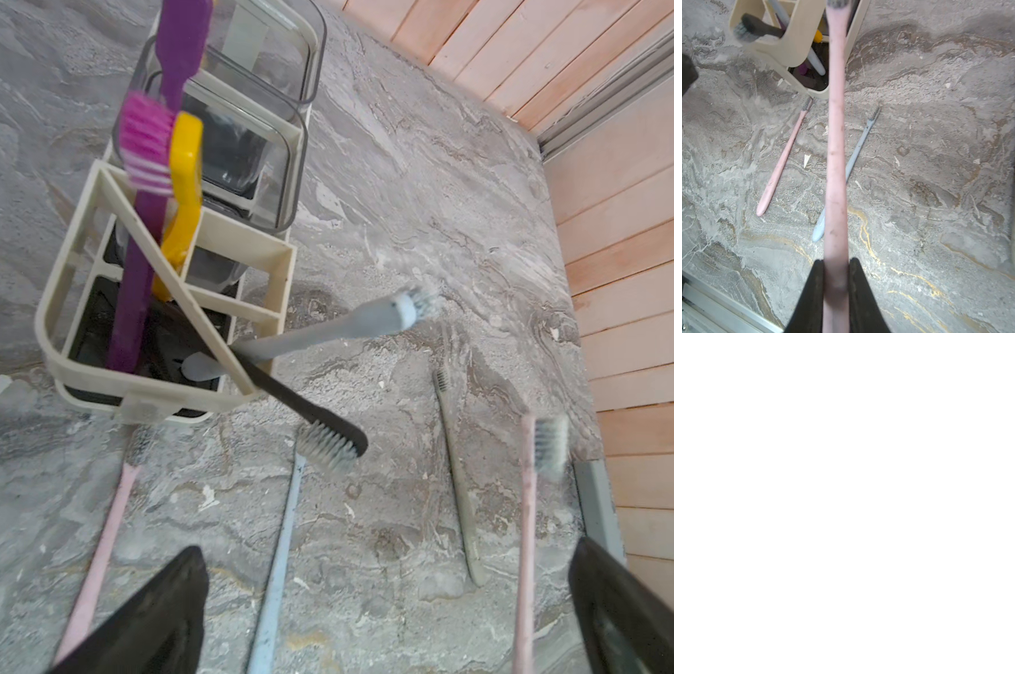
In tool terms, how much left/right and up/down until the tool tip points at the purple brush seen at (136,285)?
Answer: Left: 110 mm, then up: 31 mm.
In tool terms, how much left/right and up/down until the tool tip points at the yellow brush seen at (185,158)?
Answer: Left: 44 mm, then up: 83 mm.
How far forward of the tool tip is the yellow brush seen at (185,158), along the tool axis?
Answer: 27 mm.
